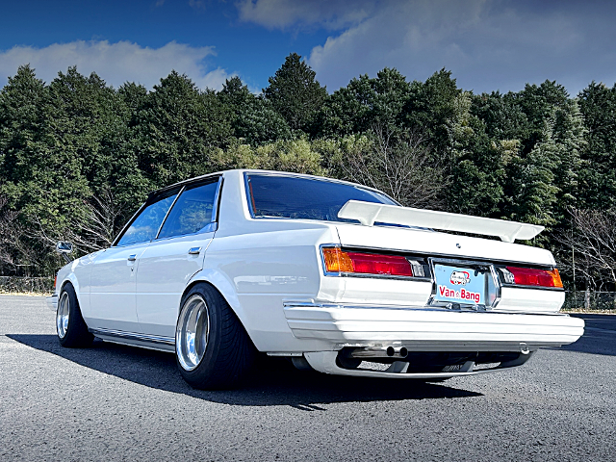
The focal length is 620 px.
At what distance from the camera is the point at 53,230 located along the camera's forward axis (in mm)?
44062

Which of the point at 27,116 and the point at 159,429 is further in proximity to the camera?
the point at 27,116

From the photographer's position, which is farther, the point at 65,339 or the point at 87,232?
the point at 87,232

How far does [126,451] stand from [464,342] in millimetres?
1972

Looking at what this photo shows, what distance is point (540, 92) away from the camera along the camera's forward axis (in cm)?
5553

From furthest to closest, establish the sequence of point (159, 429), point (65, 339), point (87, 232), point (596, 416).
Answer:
point (87, 232)
point (65, 339)
point (596, 416)
point (159, 429)

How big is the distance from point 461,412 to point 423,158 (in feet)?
121

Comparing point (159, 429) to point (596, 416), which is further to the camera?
point (596, 416)

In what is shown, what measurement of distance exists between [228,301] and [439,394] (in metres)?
1.68

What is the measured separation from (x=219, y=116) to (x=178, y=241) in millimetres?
46695

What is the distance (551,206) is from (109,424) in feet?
147

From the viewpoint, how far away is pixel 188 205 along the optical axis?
5.27 meters

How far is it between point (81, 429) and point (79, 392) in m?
1.08

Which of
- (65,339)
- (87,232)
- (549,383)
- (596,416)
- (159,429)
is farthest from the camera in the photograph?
(87,232)

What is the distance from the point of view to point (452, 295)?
12.3 feet

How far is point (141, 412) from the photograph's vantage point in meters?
3.60

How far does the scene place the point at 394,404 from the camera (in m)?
3.94

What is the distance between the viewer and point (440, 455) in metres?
2.80

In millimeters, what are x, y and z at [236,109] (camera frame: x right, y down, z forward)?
(-6273, -10651, 54281)

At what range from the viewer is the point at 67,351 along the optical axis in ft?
20.9

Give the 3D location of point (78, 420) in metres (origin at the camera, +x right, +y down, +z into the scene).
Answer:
(-1.26, 1.04, 3.40)

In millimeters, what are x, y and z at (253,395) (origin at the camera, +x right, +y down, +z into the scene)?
(-359, 1084, 4098)

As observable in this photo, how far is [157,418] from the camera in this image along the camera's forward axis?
3.46m
